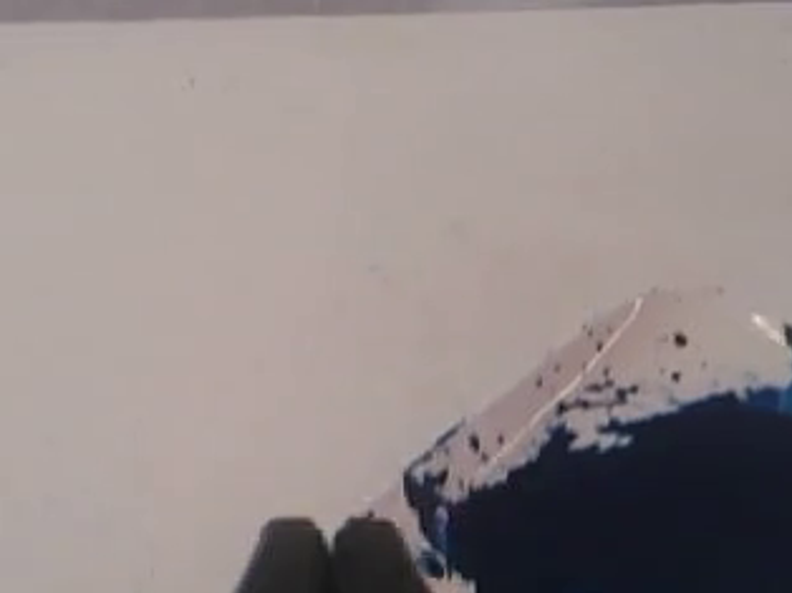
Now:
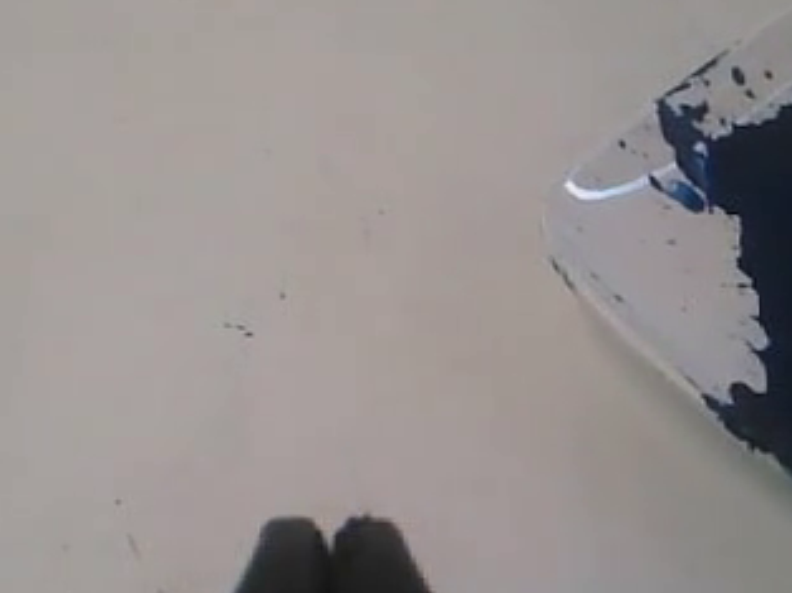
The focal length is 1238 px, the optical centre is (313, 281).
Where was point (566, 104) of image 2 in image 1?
[329, 456]
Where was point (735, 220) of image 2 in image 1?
[471, 586]
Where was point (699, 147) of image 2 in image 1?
[440, 512]
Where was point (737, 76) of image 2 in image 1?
[474, 443]
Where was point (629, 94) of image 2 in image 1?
[384, 447]
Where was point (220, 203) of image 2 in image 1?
[1, 559]
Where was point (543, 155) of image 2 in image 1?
[307, 509]
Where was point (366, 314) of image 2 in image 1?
out of view
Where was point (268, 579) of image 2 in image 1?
on the gripper
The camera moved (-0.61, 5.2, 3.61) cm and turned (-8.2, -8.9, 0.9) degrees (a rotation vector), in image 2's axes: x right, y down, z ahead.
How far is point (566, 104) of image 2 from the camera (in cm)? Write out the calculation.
Same point in image 1: (329, 456)
Lens distortion: small
Without the rotation = (329, 456) rotated by (8.2, 8.9, -0.9) degrees = (524, 277)
Parallax in y = 277 - 104 = 173 px
Pixels from centre = 277 - 281 = -4 px
Depth = (focal length * move down - pixels from centre * move ahead) / parallax = (1238 * 5.2 - (-4) * 3.61) / 173 = (6437.6 - (-14.44)) / 173 = 6452.04 / 173 = 37.3 cm
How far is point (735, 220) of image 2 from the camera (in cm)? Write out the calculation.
Same point in image 1: (471, 586)
Lens distortion: small
Without the rotation = (471, 586) rotated by (8.2, 8.9, -0.9) degrees = (669, 406)
Parallax in y = 406 - 220 = 186 px
Pixels from centre = 406 - 281 = 125 px
Depth = (focal length * move down - pixels from centre * move ahead) / parallax = (1238 * 5.2 - 125 * 3.61) / 186 = (6437.6 - 451.25) / 186 = 5986.35 / 186 = 32.2 cm
